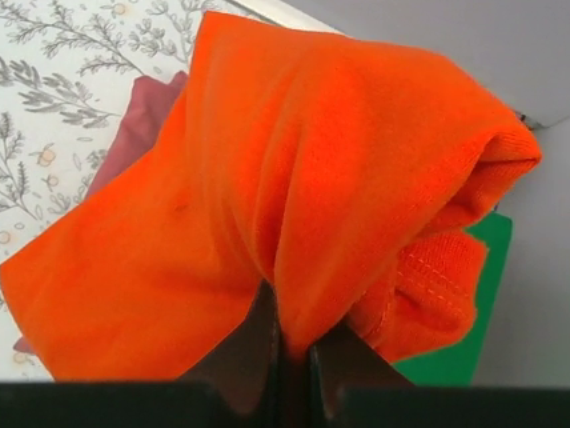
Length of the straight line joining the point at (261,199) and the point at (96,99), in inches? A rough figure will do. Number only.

14

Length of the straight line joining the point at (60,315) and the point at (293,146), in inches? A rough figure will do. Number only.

6

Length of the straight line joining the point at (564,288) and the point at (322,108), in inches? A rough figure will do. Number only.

13

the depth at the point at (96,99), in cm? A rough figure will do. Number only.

42

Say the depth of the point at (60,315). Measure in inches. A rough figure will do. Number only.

9

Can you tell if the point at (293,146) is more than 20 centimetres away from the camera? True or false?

false

